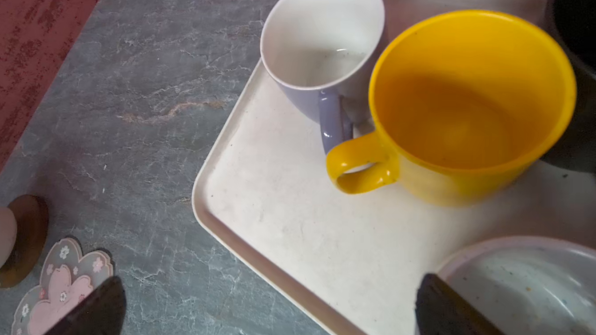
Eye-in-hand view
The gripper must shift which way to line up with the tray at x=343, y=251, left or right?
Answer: right
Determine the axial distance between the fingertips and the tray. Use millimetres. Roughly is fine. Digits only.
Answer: 100
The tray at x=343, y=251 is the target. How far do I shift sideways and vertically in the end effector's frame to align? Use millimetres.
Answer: right 61 / down 95
